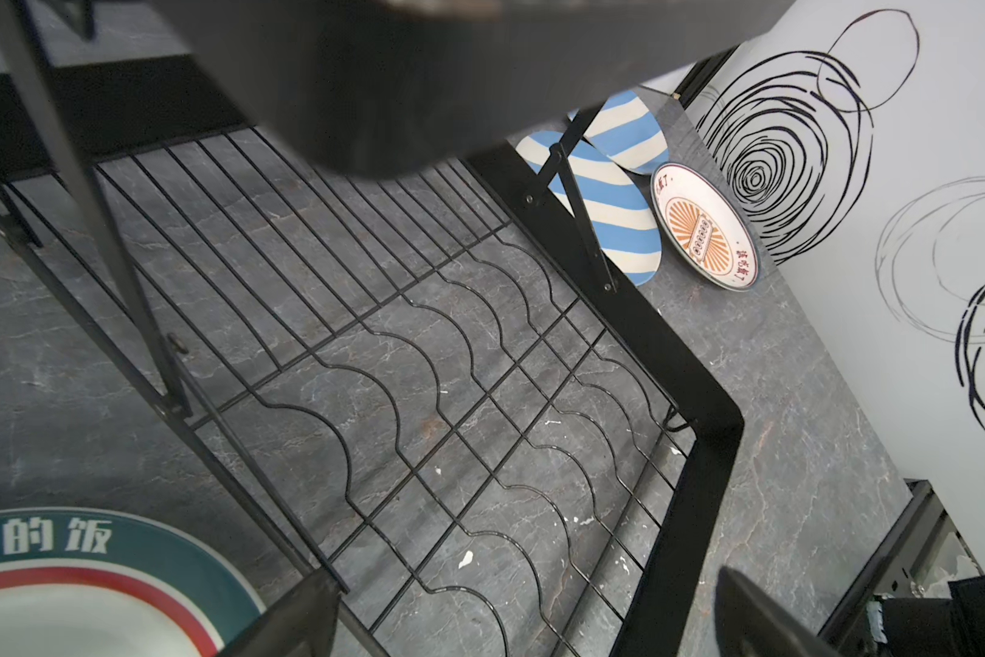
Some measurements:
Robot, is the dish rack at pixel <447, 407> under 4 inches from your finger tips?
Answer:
No.
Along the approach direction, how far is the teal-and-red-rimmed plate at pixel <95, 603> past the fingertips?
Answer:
1.8 inches from the fingertips.
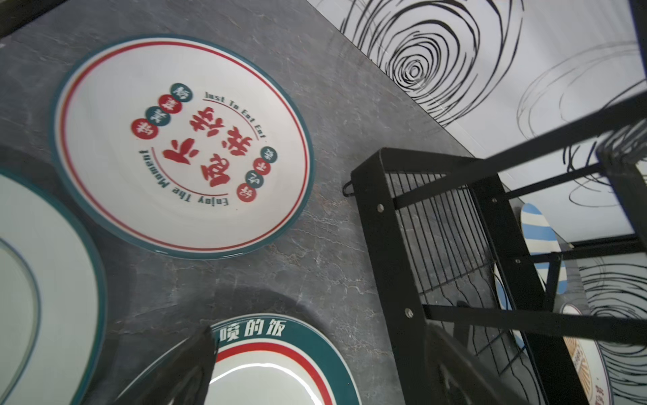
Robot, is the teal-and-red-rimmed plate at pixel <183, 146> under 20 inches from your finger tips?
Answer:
Yes.
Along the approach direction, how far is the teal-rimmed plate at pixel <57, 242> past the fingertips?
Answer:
2.1 inches from the fingertips.
